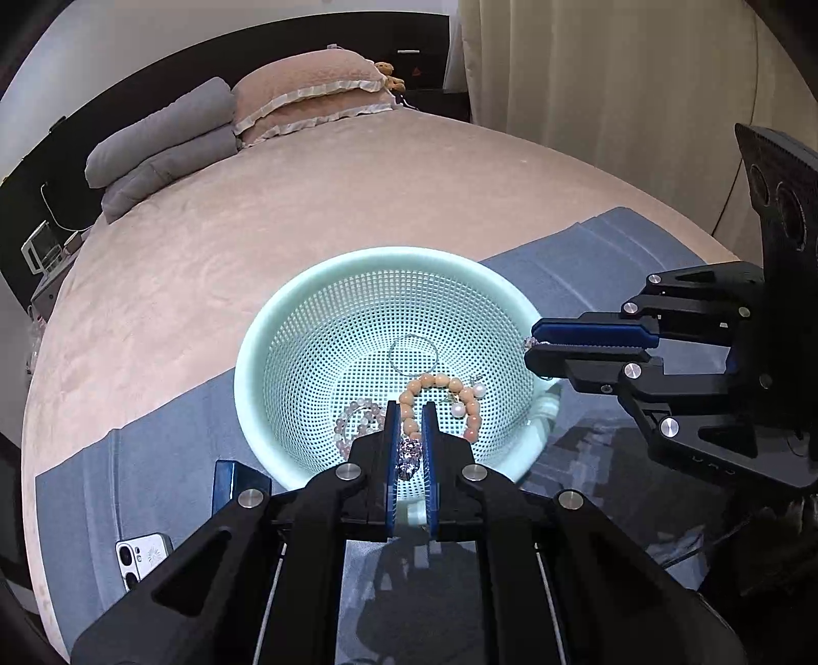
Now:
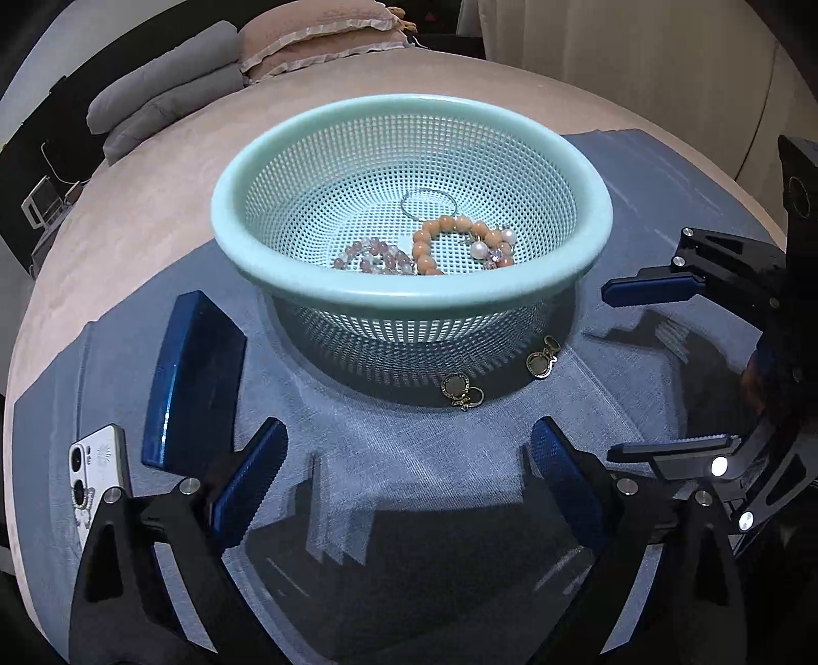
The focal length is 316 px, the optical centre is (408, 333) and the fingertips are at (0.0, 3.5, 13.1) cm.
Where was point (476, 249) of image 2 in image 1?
[453, 410]
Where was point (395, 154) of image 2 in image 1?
[383, 300]
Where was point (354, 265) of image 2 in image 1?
[352, 423]
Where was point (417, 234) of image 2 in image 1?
[402, 396]
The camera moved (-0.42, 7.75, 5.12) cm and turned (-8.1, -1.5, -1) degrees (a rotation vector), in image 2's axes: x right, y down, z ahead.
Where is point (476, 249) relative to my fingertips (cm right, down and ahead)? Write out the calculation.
Match in image 1: (453, 410)
Lens distortion: small
With the camera's turn undone = (453, 410) rotated by (8.1, 1.5, 1) degrees = (459, 365)
Disparity in y = 365 - 249 = 116 px
Pixels from centre = 365 - 333 = 32 px
Depth = (focal length × move down - pixels from centre × move ahead) / disparity = (316 × 7.75 - 32 × 5.12) / 116 = (2449 - 163.84) / 116 = 2285.16 / 116 = 19.7 cm
Right of the camera ≈ 4.5 cm
Down from the camera ≈ -5.4 cm
From the fingertips = (right, down, depth) - fingertips = (4.5, -5.4, 19.7) - (0.0, 3.5, 13.1) = (4.5, -8.9, 6.6) cm
Would closing now pinch that exact spot? no
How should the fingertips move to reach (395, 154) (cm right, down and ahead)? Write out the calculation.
Match in image 1: (383, 300)
Lens distortion: too large to triangulate
Estimated depth ≈ 22.5 cm
Right of the camera ≈ -1.0 cm
Down from the camera ≈ -14.4 cm
From the fingertips = (right, down, depth) - fingertips = (-1.0, -14.4, 22.5) - (0.0, 3.5, 13.1) = (-1.0, -17.9, 9.4) cm
Would closing now pinch that exact spot? no
